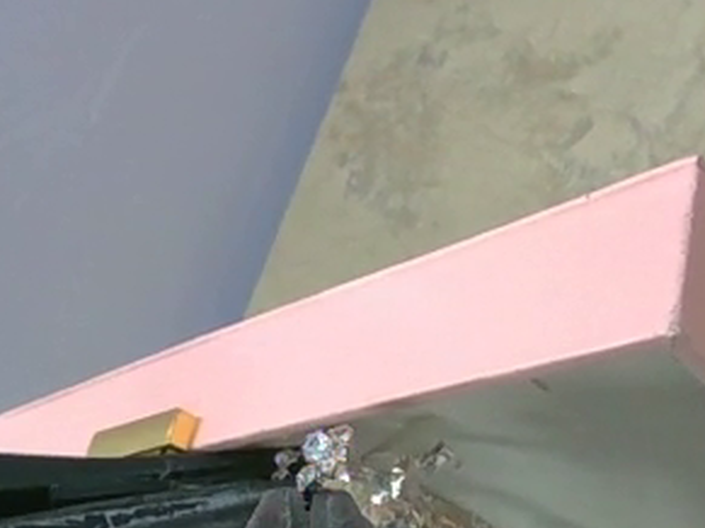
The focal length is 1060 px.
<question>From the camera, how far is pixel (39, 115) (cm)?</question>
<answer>~59.3 centimetres</answer>
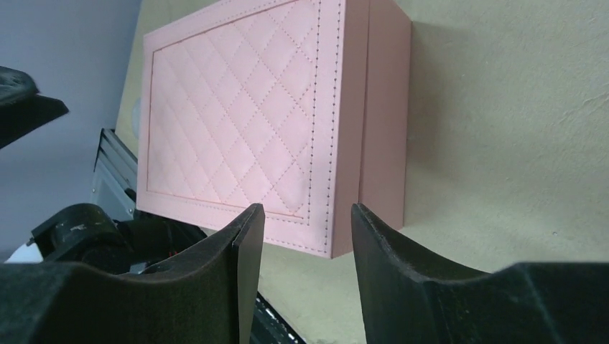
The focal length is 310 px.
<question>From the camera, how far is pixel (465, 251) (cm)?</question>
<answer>~23.4 centimetres</answer>
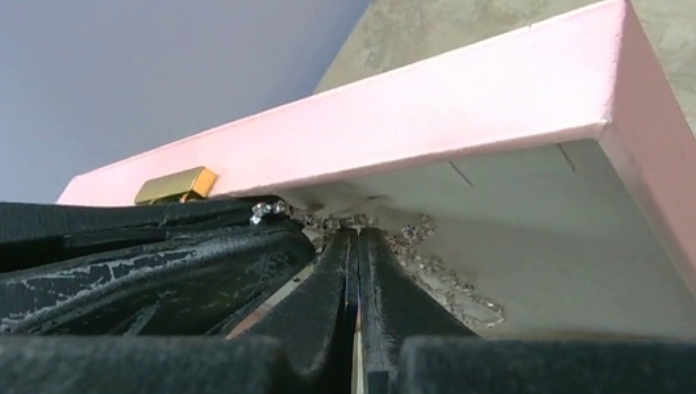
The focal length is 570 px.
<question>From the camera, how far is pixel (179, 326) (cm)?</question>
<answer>~13.0 centimetres</answer>
